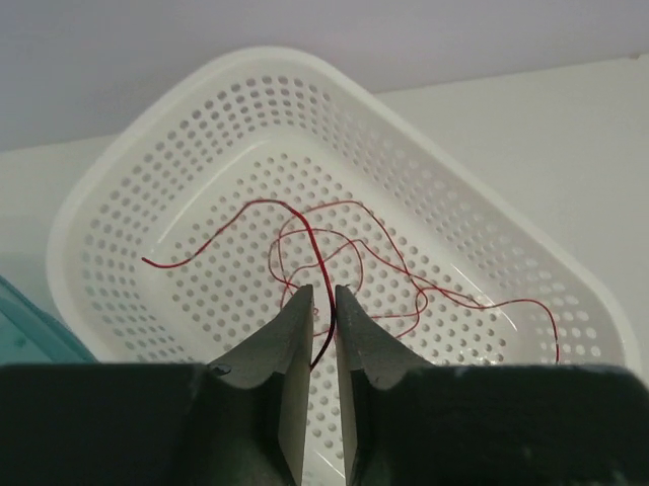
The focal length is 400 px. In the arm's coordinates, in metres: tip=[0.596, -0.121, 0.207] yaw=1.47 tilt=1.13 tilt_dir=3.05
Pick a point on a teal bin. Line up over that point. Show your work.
Teal bin: pixel (32, 336)
Spot straight below the gripper: (329, 323)
Gap right in the picture ~ -0.183 m
Gap up in the picture ~ -0.012 m
Picture right, in the arm's axes = (cos(yaw), sin(yaw)) = (cos(1.47), sin(1.47)) = (0.101, 0.995)
Picture up, in the arm's axes = (-sin(yaw), cos(yaw)) = (-0.995, 0.101)
Move = gap right * picture right + gap up * picture up = -0.183 * (0.101, 0.995) + (-0.012) * (-0.995, 0.101) = (-0.007, -0.183) m
New position = tip + move = (0.596, -0.121) + (-0.007, -0.183) = (0.589, -0.304) m
Distance to move = sqrt((-0.007)**2 + (-0.183)**2) = 0.183 m
Lined up before the move (within 0.02 m)? 0.183 >= 0.02, so no
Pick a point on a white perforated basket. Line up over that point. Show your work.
White perforated basket: pixel (269, 122)
Spot straight below the gripper: (329, 323)
Gap right in the picture ~ -0.050 m
Gap up in the picture ~ 0.166 m
Picture right, in the arm's axes = (cos(yaw), sin(yaw)) = (cos(1.47), sin(1.47)) = (0.101, 0.995)
Picture up, in the arm's axes = (-sin(yaw), cos(yaw)) = (-0.995, 0.101)
Move = gap right * picture right + gap up * picture up = -0.050 * (0.101, 0.995) + 0.166 * (-0.995, 0.101) = (-0.170, -0.033) m
New position = tip + move = (0.596, -0.121) + (-0.170, -0.033) = (0.426, -0.154) m
Distance to move = sqrt((-0.170)**2 + (-0.033)**2) = 0.173 m
Lined up before the move (within 0.02 m)? 0.173 >= 0.02, so no
